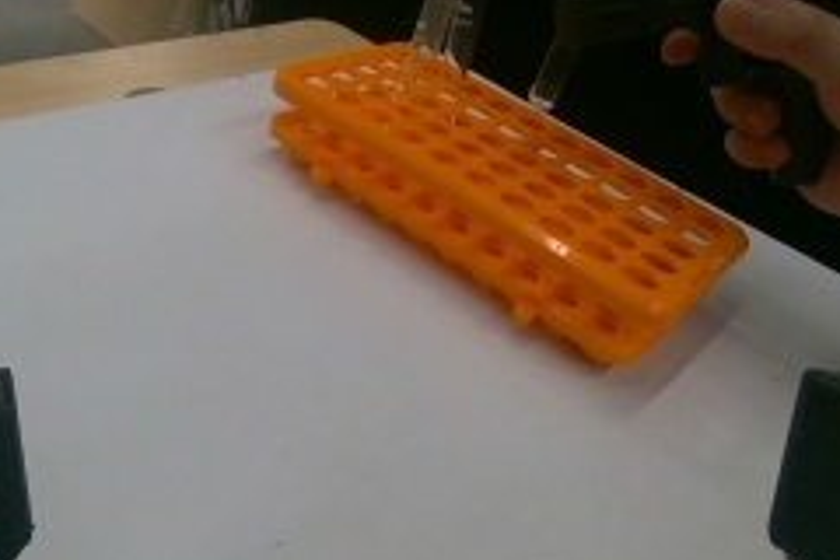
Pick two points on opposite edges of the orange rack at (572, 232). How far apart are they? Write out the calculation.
Actual span ≈ 24.1 cm
Opposite edges: (277, 72), (688, 306)
Span in the image = √((688 − 277)² + (306 − 72)²) = 473 px
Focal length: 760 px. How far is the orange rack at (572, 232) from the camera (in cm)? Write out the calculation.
Distance = focal length × actual span / span in the image = 760 × 24.1 / 473 = 38.7 cm
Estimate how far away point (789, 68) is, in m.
0.345
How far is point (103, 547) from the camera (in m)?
0.240
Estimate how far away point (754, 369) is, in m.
0.389
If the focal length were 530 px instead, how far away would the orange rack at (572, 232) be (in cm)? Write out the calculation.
Distance = focal length × actual span / span in the image = 530 × 24.1 / 473 = 27.0 cm
